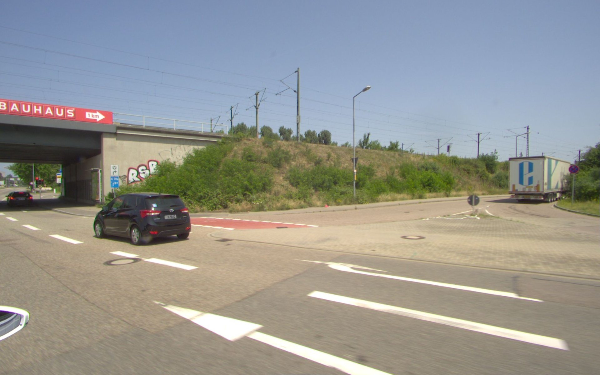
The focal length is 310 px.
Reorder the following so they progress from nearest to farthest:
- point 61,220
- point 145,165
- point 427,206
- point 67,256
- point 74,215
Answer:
point 67,256 < point 61,220 < point 74,215 < point 427,206 < point 145,165

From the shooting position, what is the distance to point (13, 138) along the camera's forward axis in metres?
24.0

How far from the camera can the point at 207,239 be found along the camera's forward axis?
10699 mm

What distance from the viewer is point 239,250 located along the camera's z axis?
8639 mm

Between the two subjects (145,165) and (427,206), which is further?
(145,165)

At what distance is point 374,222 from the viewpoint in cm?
1512

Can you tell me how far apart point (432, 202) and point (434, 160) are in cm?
2418

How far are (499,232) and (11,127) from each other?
33086mm

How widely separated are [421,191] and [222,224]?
72.9ft

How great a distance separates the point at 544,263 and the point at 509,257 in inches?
27.5

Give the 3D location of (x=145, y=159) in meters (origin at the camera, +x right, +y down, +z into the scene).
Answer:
(-13.97, -2.95, 27.59)

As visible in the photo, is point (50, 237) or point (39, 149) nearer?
point (50, 237)

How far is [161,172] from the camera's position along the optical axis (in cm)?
2577

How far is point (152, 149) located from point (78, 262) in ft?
75.3

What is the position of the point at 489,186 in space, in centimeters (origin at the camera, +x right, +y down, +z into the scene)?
(2809, -97, 4548)

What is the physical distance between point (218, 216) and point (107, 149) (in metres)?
14.0

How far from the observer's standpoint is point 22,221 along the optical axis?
16695 mm

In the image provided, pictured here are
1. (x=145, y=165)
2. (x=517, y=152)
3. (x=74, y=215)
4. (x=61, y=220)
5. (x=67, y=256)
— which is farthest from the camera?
(x=517, y=152)

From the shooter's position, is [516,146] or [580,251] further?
[516,146]

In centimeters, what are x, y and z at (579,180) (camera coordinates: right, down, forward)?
(2561, -113, 2819)

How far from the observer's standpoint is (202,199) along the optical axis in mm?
22114

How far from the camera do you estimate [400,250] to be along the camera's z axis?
8376 millimetres

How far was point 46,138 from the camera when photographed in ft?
82.5
